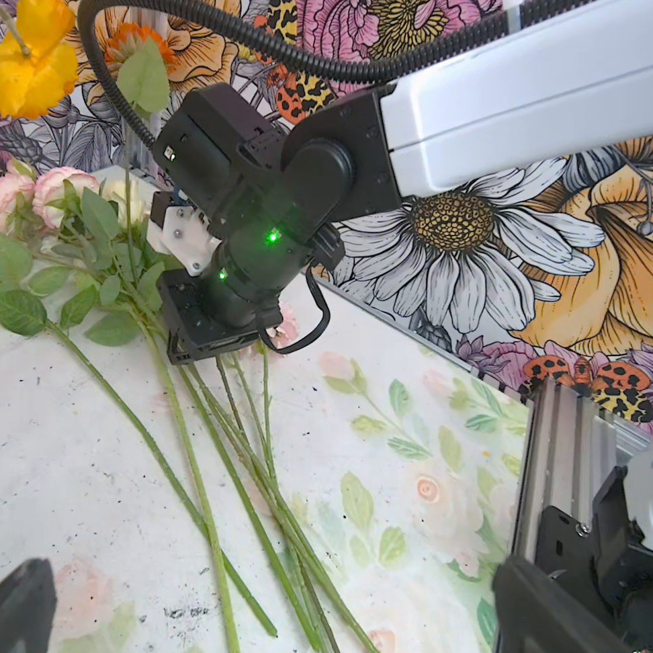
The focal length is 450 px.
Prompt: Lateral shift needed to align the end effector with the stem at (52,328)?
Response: Around 231 mm left.

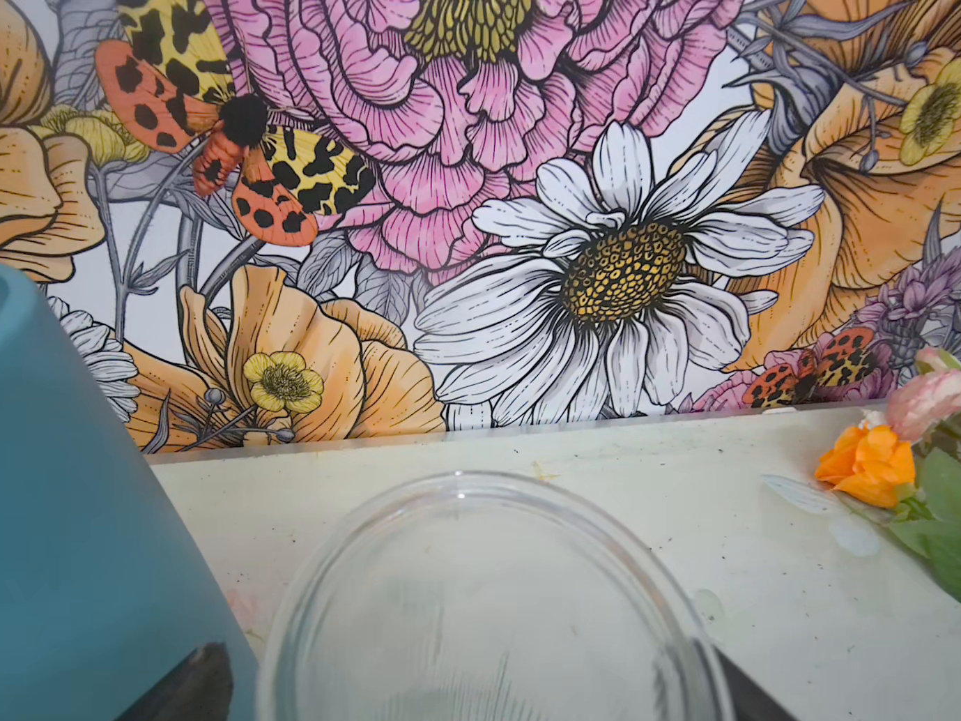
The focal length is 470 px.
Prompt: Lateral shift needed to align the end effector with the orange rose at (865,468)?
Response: Around 315 mm right.

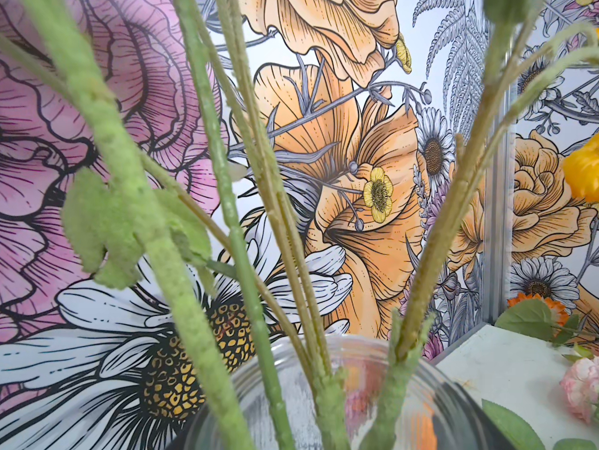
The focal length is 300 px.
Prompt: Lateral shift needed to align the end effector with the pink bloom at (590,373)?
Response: Around 283 mm right.

